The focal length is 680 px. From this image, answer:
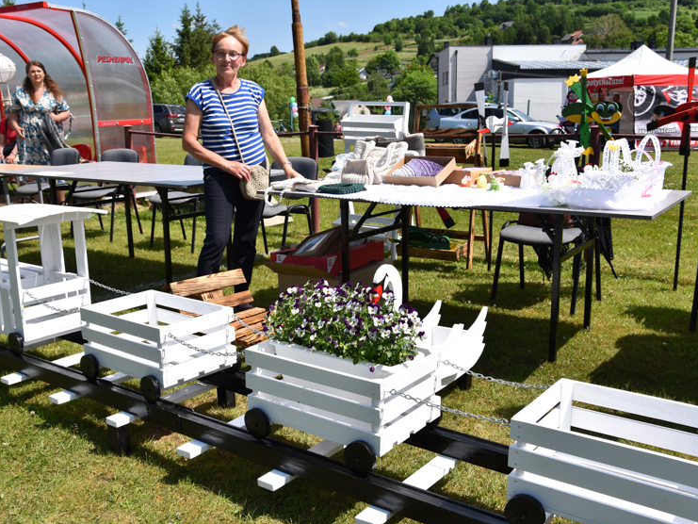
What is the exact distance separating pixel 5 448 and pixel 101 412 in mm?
479

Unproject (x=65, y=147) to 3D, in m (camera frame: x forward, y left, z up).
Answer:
(7.90, 3.30, 1.33)

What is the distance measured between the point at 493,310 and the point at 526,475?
3.05 metres

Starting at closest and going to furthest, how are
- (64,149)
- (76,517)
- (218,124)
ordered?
1. (76,517)
2. (218,124)
3. (64,149)

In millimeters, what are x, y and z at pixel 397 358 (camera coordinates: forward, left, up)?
(2436, -177, -349)

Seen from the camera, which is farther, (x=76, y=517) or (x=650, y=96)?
(x=650, y=96)

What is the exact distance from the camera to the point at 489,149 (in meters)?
17.3

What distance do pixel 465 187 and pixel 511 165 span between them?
33.8 ft

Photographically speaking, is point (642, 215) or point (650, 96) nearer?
point (642, 215)

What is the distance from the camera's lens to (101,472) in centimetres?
289

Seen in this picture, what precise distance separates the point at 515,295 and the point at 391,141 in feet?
5.21

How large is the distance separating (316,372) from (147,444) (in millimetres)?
1133

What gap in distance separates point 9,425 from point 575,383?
2.64m

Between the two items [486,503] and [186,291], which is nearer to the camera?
[486,503]

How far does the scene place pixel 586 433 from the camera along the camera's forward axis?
3096 mm

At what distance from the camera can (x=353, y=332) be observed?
8.06ft

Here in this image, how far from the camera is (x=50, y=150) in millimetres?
8021

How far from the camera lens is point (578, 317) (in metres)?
4.85

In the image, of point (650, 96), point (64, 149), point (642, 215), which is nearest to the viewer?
point (642, 215)

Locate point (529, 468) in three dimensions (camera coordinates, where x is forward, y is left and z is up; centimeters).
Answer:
(205, -55, -63)

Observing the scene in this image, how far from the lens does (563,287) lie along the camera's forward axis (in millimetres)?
5661

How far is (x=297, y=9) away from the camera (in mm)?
7461

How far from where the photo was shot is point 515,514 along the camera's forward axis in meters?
2.01
